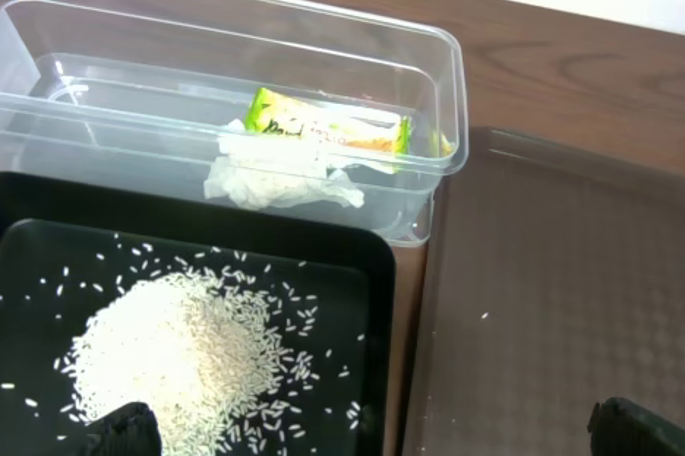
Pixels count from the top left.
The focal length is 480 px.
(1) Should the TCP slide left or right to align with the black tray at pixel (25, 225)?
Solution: left
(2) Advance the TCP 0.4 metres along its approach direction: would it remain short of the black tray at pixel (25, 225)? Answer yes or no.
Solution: no
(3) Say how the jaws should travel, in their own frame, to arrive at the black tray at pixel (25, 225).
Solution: 0.235 metres to the left, 0.049 metres down, 0.226 metres forward
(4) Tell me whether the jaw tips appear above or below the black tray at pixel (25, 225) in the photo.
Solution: below
